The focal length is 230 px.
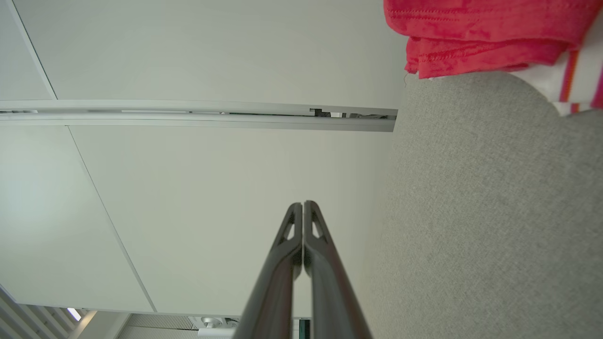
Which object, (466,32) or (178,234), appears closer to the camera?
(466,32)

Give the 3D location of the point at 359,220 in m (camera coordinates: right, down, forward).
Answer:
(0.189, 0.166, 0.741)

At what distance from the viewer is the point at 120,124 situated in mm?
607

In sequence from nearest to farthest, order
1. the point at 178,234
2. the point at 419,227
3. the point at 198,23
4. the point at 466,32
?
the point at 466,32, the point at 419,227, the point at 198,23, the point at 178,234

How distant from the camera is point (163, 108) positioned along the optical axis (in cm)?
59.3

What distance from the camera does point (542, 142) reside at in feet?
0.439

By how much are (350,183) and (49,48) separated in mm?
848

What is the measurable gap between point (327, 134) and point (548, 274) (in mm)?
513

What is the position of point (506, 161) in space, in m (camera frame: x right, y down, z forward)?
(0.145, -0.005, 0.158)

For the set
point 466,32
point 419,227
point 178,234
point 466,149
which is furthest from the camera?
point 178,234

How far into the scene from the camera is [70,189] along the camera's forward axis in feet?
2.333

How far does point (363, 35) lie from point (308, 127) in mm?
246

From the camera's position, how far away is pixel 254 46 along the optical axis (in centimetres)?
52.5

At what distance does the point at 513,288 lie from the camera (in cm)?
14.6

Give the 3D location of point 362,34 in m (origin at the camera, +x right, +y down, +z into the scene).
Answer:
(0.140, -0.302, 0.512)

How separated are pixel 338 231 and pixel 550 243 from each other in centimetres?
66.2

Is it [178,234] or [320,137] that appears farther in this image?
[178,234]

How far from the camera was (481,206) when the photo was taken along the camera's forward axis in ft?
0.584

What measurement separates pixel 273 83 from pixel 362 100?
224 millimetres

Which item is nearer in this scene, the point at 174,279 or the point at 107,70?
the point at 107,70

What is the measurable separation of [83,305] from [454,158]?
1.524 m

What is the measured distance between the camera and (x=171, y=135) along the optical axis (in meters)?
0.619

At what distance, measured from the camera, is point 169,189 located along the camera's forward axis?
69.6 centimetres
